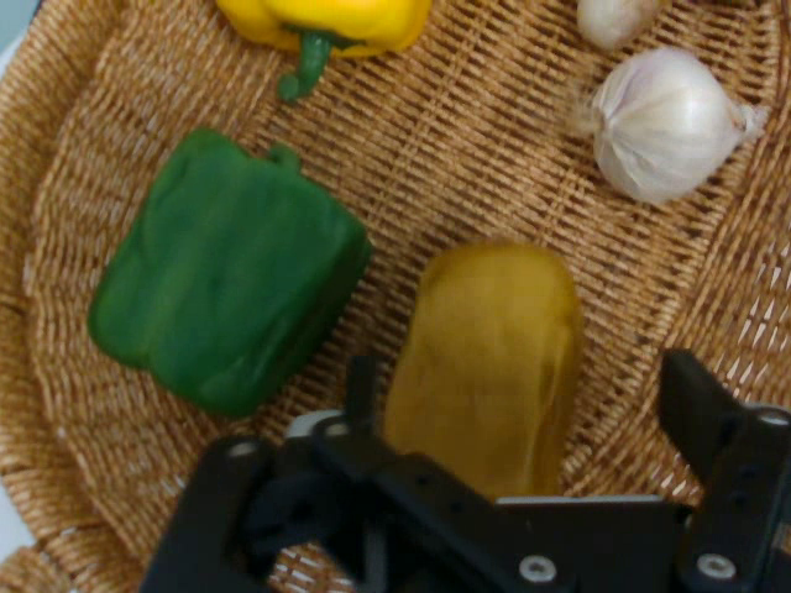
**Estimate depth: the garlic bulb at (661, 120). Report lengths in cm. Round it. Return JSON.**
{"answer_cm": 23}

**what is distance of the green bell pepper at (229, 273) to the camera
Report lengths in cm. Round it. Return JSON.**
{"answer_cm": 22}

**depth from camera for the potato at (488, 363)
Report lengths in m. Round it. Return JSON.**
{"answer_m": 0.21}

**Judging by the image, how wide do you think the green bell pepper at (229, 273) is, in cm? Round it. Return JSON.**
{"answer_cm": 7}

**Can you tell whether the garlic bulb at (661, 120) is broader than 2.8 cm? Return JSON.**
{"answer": true}

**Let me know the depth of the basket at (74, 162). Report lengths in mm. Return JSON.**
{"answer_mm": 247}

